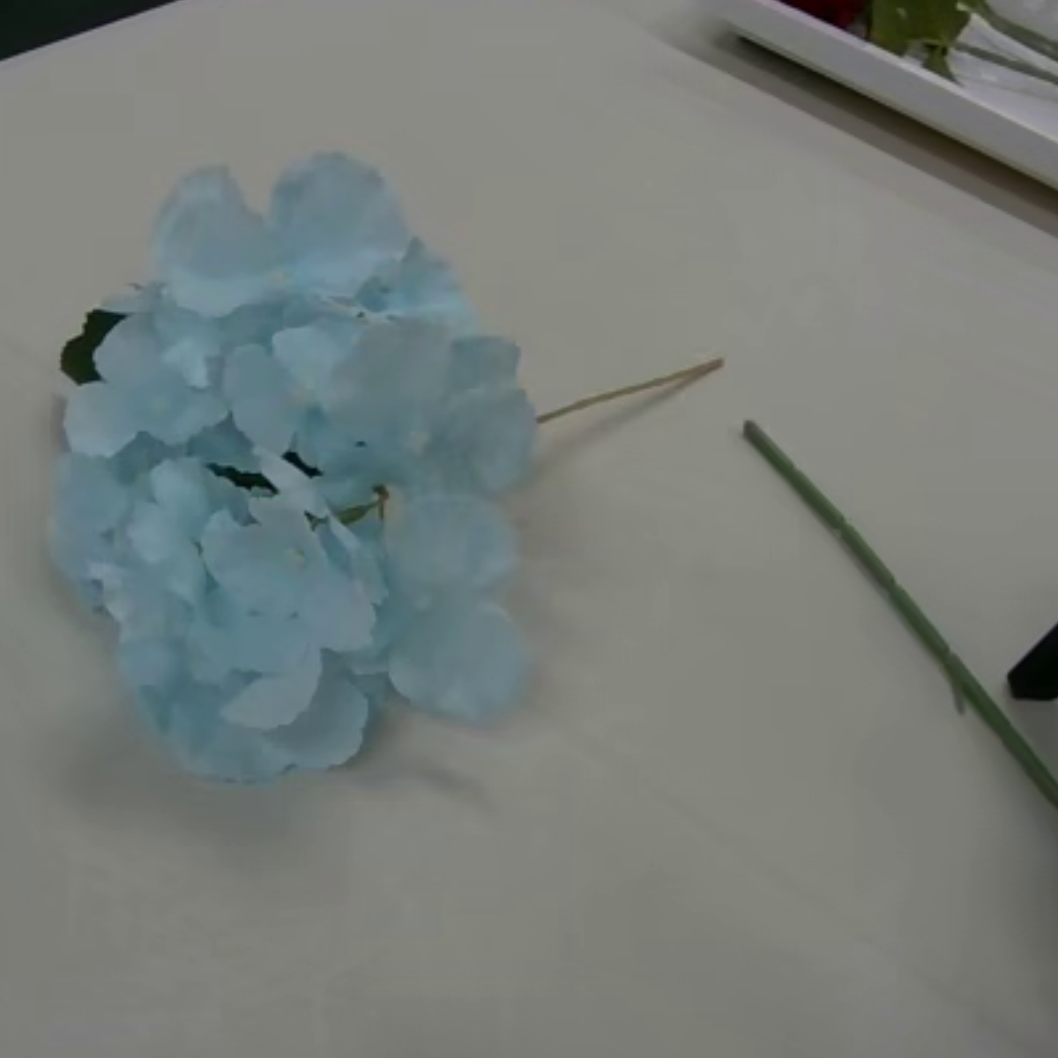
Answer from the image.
[request] What is the distance between the blue flower at (289, 472) and the rose stem at (897, 601), measured point to point?
[reply] 247 mm.
[request] need width of the blue flower
[reply] 142 mm.
[request] Could you check which is nearer to the camera, the blue flower or the rose stem?
[reply] The blue flower.
